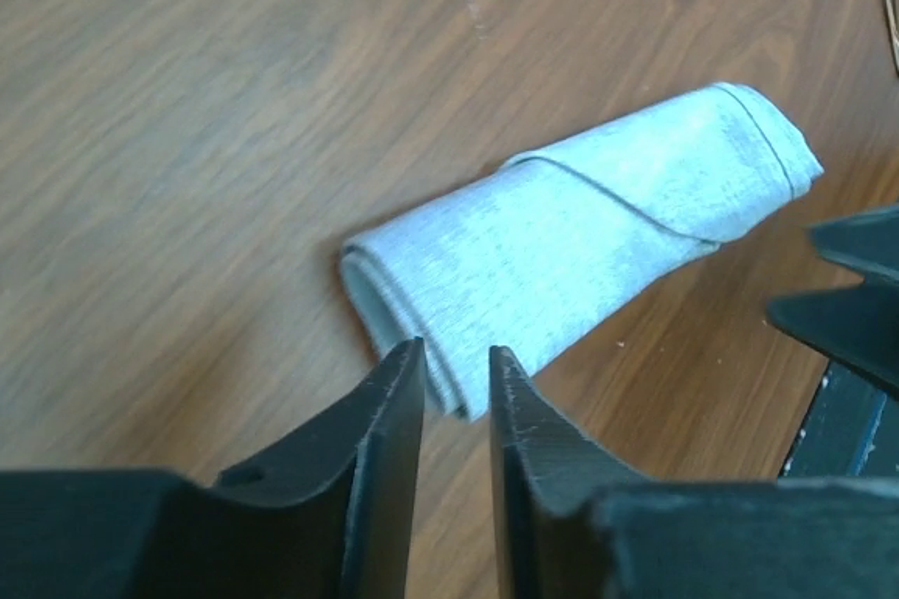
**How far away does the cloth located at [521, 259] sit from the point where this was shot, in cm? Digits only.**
26

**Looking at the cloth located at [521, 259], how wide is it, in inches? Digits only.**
3

